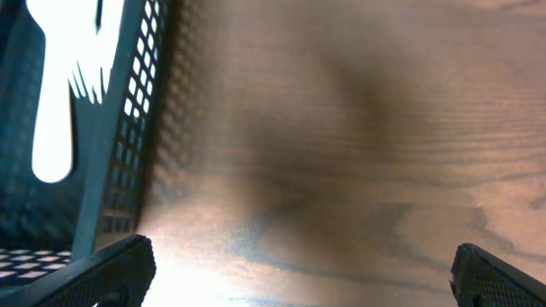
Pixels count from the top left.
the dark basket at (x=57, y=221) side-to-side offset = left by 152 mm
end effector to the dark basket at (x=57, y=221) axial = 87 mm
